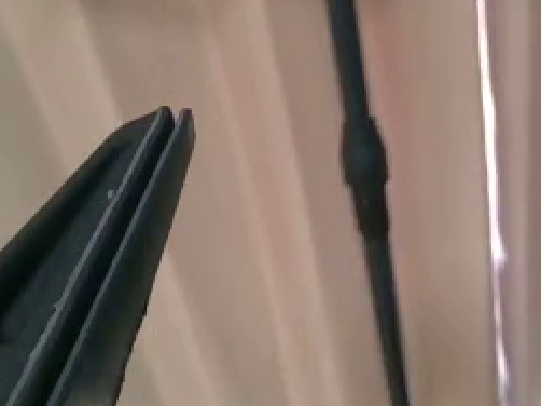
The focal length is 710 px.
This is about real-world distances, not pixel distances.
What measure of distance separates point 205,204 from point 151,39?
0.214 meters

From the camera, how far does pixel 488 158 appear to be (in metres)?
0.788

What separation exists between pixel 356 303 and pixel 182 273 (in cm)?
22.6

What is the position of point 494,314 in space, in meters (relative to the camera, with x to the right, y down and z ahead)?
(0.305, 0.152, 0.927)

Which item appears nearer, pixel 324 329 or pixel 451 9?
pixel 451 9

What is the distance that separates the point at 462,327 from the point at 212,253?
1.156ft

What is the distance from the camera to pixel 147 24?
726 mm

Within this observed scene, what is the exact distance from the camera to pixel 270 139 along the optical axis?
2.586 feet

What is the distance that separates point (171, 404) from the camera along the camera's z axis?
43.96 inches

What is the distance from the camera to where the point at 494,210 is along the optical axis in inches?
32.67

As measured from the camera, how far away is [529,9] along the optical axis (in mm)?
679

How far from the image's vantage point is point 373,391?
103.5 centimetres

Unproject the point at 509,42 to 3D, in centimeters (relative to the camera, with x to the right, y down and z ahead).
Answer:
(25.2, -17.0, 70.2)

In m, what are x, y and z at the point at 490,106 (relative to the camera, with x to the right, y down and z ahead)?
(0.245, -0.107, 0.751)

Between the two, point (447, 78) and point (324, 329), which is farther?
point (324, 329)

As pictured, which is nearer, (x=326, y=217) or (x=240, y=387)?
(x=326, y=217)

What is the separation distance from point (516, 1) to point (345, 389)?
1.972 ft

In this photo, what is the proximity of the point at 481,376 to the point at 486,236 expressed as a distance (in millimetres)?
260

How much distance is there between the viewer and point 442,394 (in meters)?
1.041

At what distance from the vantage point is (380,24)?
0.719 m

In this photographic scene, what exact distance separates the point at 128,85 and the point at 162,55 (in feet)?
0.159
